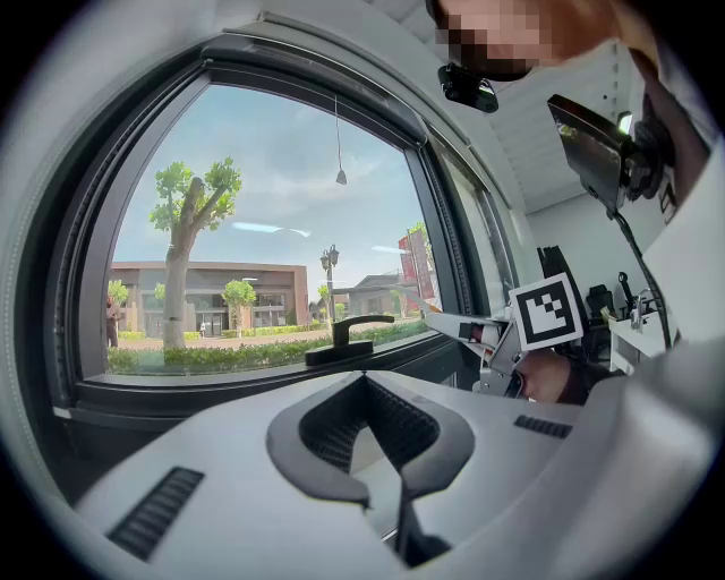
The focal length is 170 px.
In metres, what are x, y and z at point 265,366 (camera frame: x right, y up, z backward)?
(-0.142, -0.116, -0.221)

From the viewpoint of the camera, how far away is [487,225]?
1.659 metres

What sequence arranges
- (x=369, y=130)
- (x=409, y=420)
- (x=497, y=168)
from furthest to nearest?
(x=497, y=168), (x=369, y=130), (x=409, y=420)

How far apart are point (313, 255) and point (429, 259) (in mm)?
387

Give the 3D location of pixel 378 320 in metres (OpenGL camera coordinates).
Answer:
(0.032, -0.059, -0.311)

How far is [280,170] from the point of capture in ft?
0.978

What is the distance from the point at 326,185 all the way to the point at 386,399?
41.6 cm

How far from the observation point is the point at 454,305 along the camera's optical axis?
0.487 metres

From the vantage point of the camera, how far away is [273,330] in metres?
0.245

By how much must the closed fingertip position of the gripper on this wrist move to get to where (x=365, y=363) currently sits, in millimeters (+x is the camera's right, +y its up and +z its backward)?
(-2, -64, -145)

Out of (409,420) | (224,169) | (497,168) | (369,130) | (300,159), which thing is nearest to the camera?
(409,420)

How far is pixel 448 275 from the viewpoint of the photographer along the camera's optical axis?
505mm

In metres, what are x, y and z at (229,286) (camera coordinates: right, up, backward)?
(-0.198, 0.003, -0.220)

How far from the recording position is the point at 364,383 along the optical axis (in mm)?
96

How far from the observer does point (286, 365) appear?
0.769ft

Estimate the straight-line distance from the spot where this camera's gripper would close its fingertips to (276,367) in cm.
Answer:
18.8

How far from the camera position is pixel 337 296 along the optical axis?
1.049 ft

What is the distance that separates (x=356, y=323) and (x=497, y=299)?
1.737 metres

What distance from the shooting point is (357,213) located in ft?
1.284

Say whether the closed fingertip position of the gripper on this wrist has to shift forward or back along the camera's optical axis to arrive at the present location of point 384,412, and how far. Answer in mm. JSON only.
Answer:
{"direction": "back", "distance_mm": 29}

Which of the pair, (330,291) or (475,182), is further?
(475,182)

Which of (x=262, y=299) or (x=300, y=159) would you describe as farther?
(x=300, y=159)

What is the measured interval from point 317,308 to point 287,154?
35.3cm

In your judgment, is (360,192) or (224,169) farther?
(360,192)

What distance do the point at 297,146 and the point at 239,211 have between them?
0.232 m

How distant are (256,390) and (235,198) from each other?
30.6 centimetres

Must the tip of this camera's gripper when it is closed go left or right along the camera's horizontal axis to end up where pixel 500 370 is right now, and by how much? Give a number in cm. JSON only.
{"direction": "right", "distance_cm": 14.7}
